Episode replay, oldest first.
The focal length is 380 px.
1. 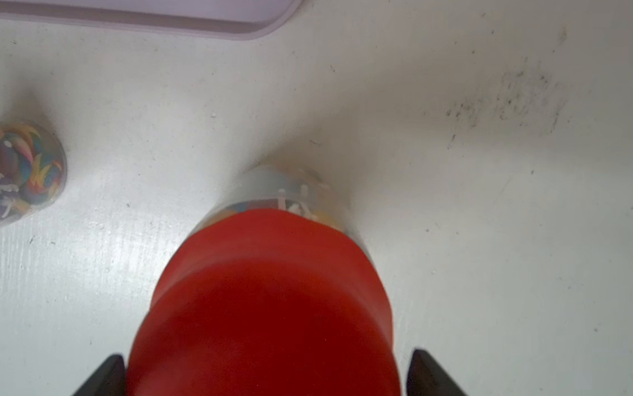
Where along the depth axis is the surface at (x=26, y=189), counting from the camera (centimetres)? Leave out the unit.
17.3
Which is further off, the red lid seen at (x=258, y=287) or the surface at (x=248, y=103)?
surface at (x=248, y=103)
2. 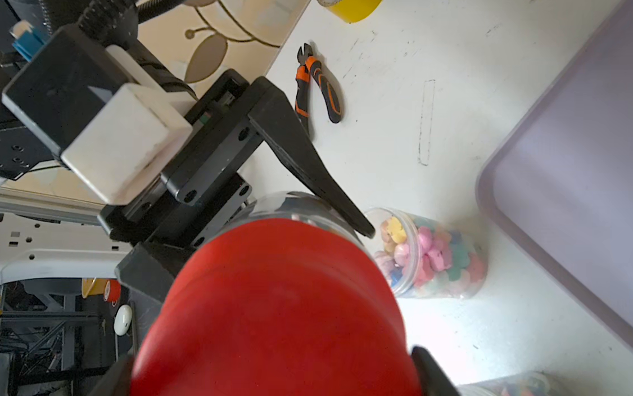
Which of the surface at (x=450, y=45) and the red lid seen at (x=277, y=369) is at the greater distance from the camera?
surface at (x=450, y=45)
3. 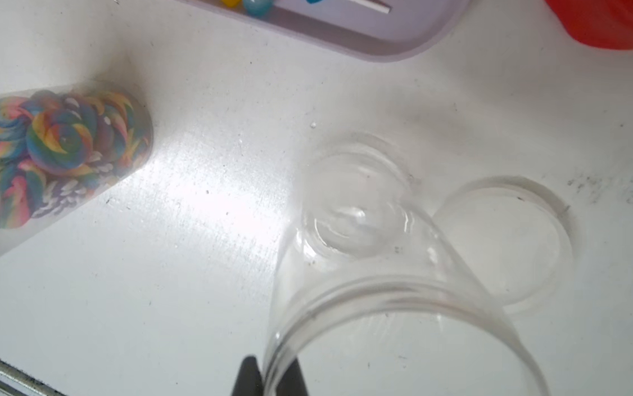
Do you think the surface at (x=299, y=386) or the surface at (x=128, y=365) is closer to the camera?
surface at (x=299, y=386)
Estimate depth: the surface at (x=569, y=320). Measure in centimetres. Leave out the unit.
23.1
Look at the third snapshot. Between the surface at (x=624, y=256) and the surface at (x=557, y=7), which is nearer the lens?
surface at (x=557, y=7)
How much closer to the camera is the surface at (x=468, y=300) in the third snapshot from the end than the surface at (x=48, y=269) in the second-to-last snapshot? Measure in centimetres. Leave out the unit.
16.7
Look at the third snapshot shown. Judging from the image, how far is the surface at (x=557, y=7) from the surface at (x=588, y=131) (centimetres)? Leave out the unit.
5.7
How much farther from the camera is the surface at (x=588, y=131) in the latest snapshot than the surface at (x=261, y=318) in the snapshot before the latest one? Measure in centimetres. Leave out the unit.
11.7
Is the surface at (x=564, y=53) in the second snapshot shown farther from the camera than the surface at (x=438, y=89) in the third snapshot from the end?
Yep.
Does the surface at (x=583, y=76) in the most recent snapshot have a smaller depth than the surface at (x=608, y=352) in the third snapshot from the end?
Yep.
